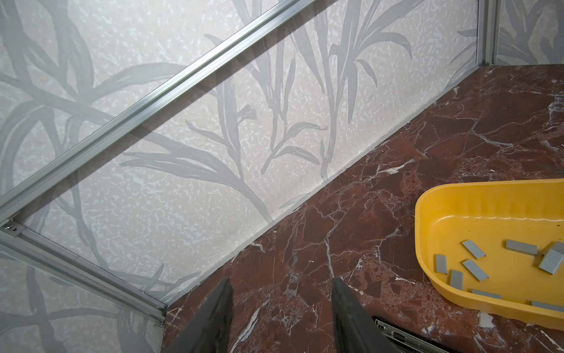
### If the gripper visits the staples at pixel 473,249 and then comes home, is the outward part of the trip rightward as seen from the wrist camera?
yes

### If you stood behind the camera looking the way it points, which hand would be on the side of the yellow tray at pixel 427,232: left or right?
right

